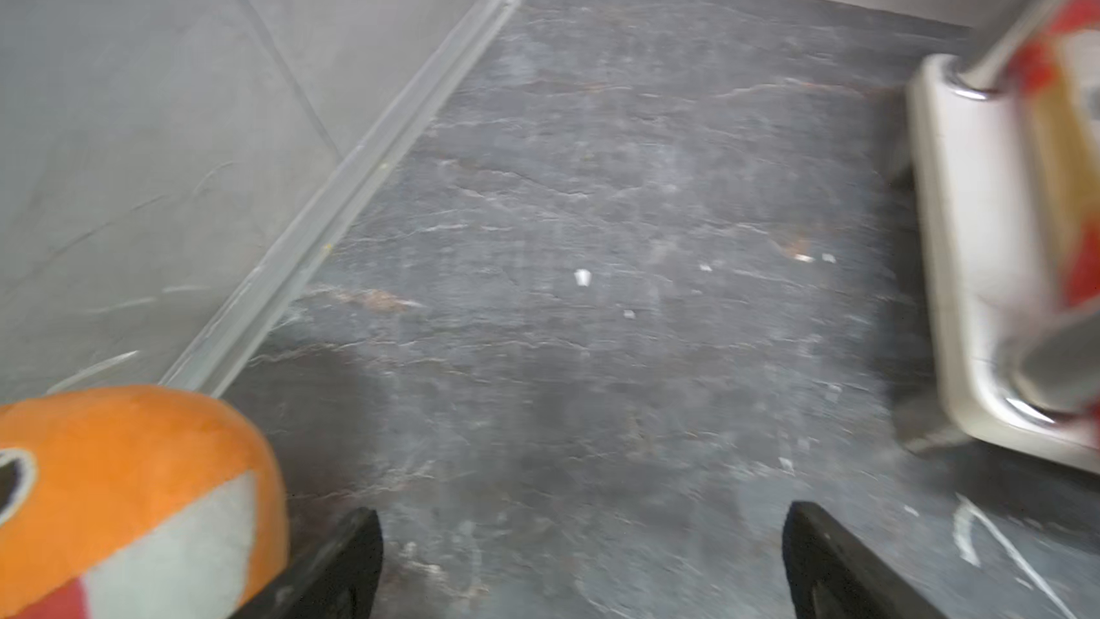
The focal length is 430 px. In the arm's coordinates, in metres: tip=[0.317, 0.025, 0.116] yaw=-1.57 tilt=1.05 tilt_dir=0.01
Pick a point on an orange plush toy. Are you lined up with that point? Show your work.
Orange plush toy: at (98, 506)
Where the gripper would land if lowered straight down: (584, 568)
Error right in the picture ≈ -0.124 m
Error up in the picture ≈ 0.010 m
Picture right, in the arm's axes = (cos(yaw), sin(yaw)) = (cos(-1.57), sin(-1.57)) = (0.001, -1.000)
Picture up, in the arm's axes = (-sin(yaw), cos(yaw)) = (1.000, 0.001)
Move = error right × picture right + error up × picture up = -0.124 × (0.001, -1.000) + 0.010 × (1.000, 0.001) = (0.010, 0.124) m
Target = tip + move = (0.317, 0.025) + (0.010, 0.124) = (0.327, 0.149) m
Length of the move = √(0.010² + 0.124²) = 0.124 m
Lined up (within 0.02 m)? 0.124 ≥ 0.02, so no
